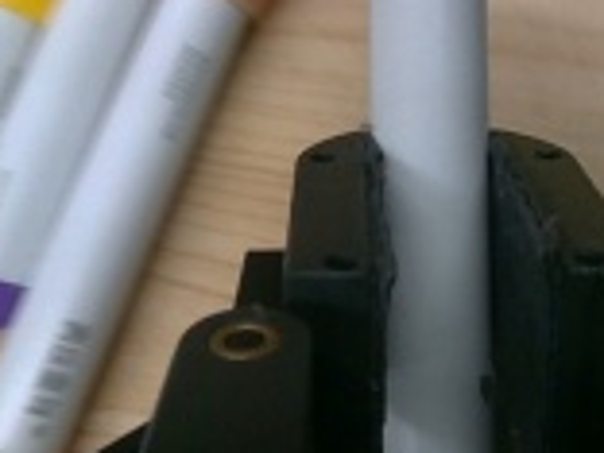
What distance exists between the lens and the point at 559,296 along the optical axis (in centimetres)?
7.2

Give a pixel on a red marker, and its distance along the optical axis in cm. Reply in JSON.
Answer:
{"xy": [427, 9], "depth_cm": 8.8}

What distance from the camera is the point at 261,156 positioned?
14.4 cm

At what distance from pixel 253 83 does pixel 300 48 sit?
0.01 meters

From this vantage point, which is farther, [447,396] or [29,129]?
[29,129]

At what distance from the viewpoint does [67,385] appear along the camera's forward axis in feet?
0.44

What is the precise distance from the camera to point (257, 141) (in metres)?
0.14

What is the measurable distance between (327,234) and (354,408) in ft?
0.05

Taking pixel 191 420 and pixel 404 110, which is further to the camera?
pixel 404 110

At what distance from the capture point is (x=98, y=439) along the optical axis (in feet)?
0.47

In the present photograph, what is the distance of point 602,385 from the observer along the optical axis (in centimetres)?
7.4

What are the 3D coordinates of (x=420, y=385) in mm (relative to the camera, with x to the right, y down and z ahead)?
(13, 17, 91)

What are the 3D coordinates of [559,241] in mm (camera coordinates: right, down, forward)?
(24, 1, 76)

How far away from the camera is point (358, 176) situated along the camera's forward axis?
0.291 ft

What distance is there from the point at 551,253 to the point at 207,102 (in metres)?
0.08

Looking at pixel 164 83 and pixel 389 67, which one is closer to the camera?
pixel 389 67

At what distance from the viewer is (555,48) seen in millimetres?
138

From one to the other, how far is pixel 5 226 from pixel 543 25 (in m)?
0.09
